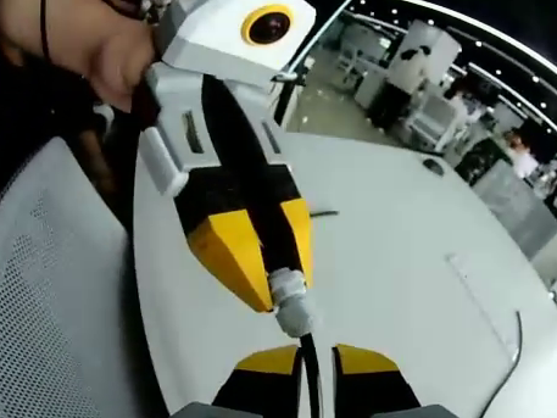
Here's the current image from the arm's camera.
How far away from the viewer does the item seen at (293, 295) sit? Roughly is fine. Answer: The item seen at (293, 295) sits about 11 cm away.
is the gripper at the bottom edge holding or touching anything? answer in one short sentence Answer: it looks like a thin black cable runs between its yellow-tipped fingers.
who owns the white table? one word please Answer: unknown
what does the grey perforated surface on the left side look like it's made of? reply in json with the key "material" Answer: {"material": "mesh"}
